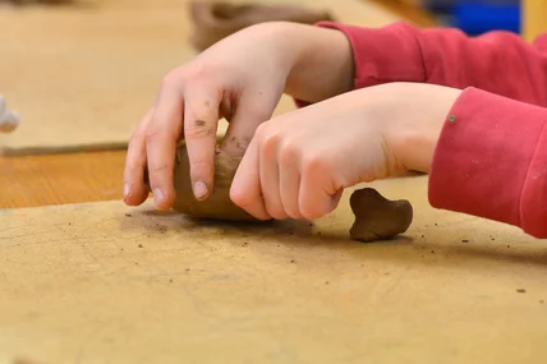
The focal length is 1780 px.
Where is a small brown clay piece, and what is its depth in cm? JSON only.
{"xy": [240, 18], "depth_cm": 148.6}
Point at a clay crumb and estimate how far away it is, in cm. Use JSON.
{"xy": [377, 216], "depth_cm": 104.7}
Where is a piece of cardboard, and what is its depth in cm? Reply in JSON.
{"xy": [67, 47], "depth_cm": 155.5}
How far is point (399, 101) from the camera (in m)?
1.033
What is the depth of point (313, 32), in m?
1.174
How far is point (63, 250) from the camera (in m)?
1.028
